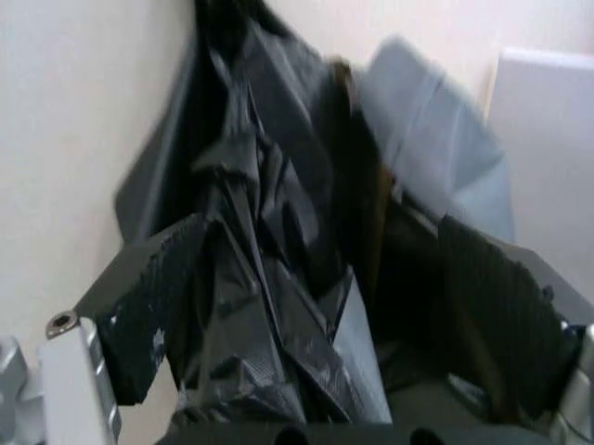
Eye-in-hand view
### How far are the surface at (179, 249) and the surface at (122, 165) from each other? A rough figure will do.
180 mm

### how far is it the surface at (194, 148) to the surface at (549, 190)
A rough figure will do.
730 mm

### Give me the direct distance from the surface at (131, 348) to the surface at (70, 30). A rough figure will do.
207 mm

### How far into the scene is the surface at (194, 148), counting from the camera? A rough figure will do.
231 mm

